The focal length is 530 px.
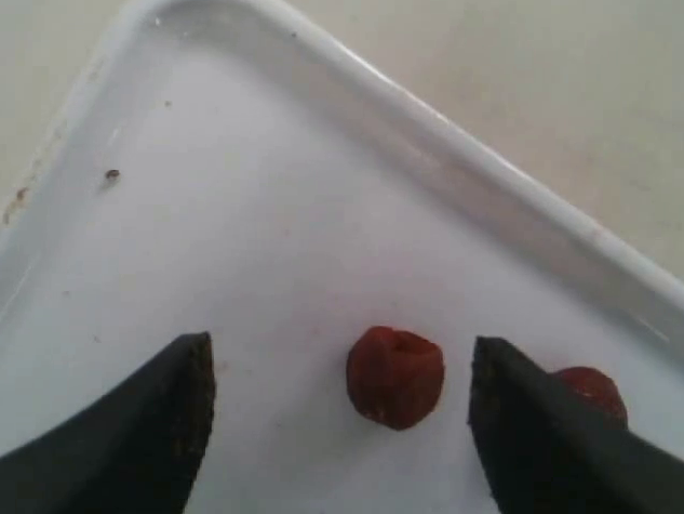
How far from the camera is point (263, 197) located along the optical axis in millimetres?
162

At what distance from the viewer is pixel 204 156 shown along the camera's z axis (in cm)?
16.0

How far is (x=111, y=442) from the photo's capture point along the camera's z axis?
75 mm

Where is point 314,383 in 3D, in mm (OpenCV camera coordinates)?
(-9, 40, 170)

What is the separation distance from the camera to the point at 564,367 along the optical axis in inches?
6.68

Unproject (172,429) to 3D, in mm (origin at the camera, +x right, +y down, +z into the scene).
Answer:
(-30, 30, 96)

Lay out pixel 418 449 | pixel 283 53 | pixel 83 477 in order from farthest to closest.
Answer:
pixel 418 449, pixel 283 53, pixel 83 477

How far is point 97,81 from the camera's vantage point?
150 millimetres

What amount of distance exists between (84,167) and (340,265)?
8.2 cm

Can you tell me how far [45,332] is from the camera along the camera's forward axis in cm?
16.8

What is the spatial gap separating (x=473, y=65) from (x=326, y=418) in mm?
118

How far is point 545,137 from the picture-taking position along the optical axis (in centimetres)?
16.0

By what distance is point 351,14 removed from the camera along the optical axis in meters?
0.155

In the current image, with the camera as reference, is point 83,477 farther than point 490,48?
No

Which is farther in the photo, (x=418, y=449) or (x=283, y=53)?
(x=418, y=449)

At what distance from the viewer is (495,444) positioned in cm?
10.6

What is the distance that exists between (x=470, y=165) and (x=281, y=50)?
65mm

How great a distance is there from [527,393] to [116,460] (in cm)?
6.5

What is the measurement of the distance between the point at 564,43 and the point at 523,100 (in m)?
0.020

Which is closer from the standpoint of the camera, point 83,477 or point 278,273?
point 83,477

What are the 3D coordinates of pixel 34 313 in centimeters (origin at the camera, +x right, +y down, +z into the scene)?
(-9.5, 1.7, 16.7)

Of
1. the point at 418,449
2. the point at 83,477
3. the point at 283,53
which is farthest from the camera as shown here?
the point at 418,449

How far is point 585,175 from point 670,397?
0.247 feet
